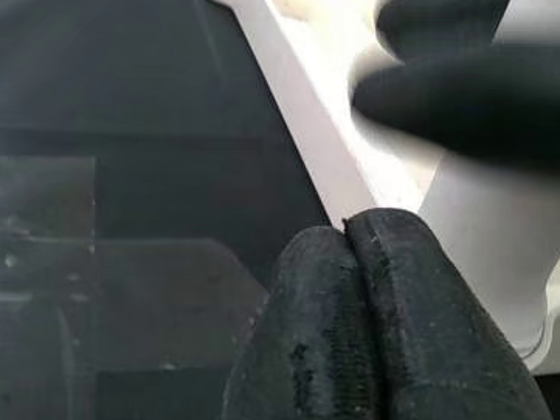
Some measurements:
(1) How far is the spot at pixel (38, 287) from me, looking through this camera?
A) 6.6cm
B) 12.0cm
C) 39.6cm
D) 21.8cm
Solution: D) 21.8cm
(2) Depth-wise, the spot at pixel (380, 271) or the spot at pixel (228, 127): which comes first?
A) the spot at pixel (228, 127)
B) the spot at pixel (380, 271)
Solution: B) the spot at pixel (380, 271)
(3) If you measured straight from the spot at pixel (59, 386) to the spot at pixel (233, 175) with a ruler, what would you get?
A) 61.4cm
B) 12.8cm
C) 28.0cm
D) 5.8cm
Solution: B) 12.8cm
